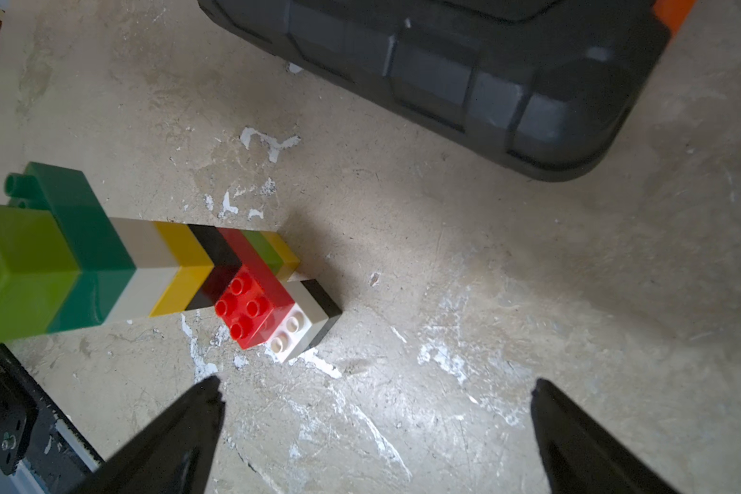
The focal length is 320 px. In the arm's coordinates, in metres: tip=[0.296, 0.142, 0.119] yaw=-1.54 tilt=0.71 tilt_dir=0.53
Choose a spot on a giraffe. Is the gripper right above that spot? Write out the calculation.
Giraffe: pixel (122, 273)
Spot straight below the gripper: (439, 332)
Offset right in the picture ≈ -0.103 m
Offset up in the picture ≈ 0.033 m
Picture right, in the arm's axes = (cos(yaw), sin(yaw)) = (cos(-1.54), sin(-1.54)) = (0.031, -1.000)
Picture up, in the arm's axes = (-sin(yaw), cos(yaw)) = (1.000, 0.031)
Move = offset right · picture right + offset up · picture up = -0.103 · (0.031, -1.000) + 0.033 · (1.000, 0.031) = (0.030, 0.104) m
Goal = tip + move = (0.296, 0.142) + (0.030, 0.104) = (0.326, 0.246) m
Length of the move = √(0.030² + 0.104²) = 0.108 m
Lined up (within 0.02 m)? 0.108 ≥ 0.02, so no
